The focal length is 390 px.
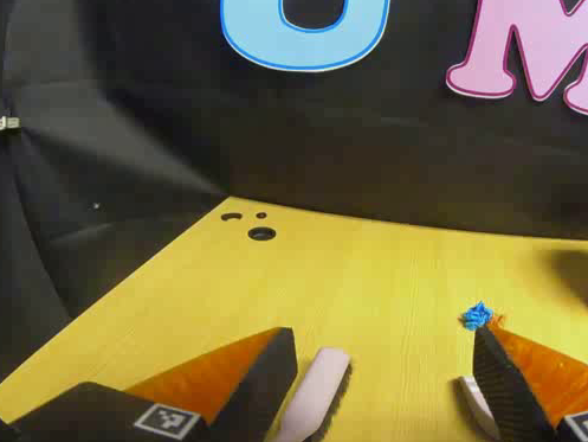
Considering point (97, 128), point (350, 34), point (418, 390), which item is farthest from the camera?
point (97, 128)

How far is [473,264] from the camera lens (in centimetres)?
61.6

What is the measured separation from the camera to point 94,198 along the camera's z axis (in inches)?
31.25

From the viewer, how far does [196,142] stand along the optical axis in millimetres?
771

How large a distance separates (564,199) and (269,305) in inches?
22.90

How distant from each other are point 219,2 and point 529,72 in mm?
566

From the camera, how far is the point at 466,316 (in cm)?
48.8

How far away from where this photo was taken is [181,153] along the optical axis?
79.9 cm

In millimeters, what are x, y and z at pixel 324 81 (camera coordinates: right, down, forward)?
(47, -273, 613)

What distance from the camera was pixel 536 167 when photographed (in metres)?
0.58

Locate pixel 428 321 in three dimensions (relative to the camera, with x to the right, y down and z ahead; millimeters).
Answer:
(181, 167, 496)

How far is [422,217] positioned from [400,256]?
0.420 ft

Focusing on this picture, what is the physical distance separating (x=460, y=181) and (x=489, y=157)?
7.7cm

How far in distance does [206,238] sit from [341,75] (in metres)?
0.42

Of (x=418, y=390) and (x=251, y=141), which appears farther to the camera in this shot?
(x=251, y=141)

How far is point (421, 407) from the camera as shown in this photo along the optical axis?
14.22 inches

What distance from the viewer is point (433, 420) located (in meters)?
0.34

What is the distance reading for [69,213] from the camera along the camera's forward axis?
2.512ft

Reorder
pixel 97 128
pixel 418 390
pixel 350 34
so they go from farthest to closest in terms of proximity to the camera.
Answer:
pixel 97 128 > pixel 350 34 > pixel 418 390

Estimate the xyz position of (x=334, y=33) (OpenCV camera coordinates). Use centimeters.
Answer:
(5.4, -34.4, 54.5)

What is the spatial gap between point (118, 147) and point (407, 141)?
2.068ft

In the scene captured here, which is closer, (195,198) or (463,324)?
(463,324)

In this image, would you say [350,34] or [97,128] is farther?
[97,128]
